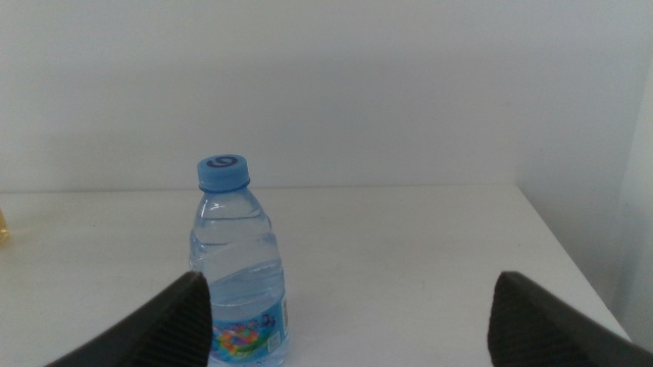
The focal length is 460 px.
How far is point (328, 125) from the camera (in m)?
0.628
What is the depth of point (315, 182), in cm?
66.3
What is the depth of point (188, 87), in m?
0.613
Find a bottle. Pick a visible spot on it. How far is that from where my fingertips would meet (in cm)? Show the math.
Where the fingertips would meet: pixel (348, 310), depth ≈ 11.9 cm
Bottle: pixel (235, 251), depth ≈ 30.7 cm
Ahead = object depth - fingertip depth = 30.7 - 11.9 = 18.8 cm
Right of the fingertips ≈ -6.4 cm
Down from the fingertips ≈ 1.2 cm
Straight-line distance = √(ahead² + right² + down²) = √(18.8² + (-6.4)² + 1.2²) = 19.9 cm
